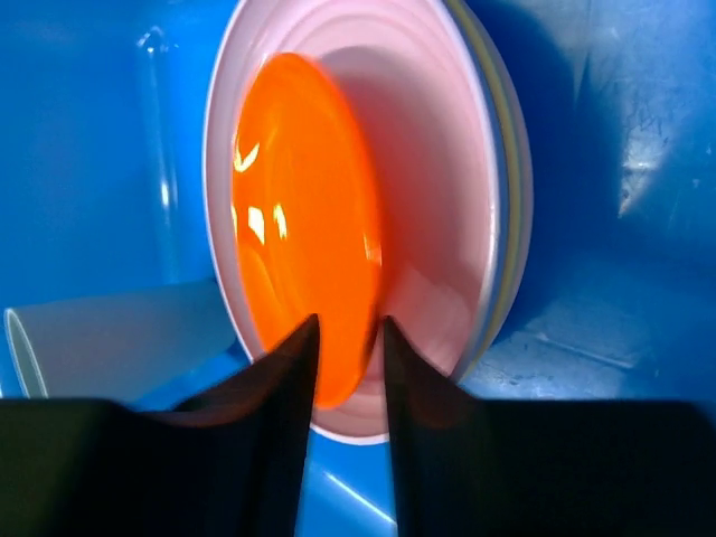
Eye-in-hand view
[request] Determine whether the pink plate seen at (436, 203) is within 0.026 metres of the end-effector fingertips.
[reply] No
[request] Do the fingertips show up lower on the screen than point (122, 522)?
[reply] No
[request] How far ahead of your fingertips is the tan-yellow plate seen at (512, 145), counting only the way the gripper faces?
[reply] ~0.019 metres
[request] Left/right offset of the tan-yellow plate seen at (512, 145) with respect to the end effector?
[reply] 0.045 metres right
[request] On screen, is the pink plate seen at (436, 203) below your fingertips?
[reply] No
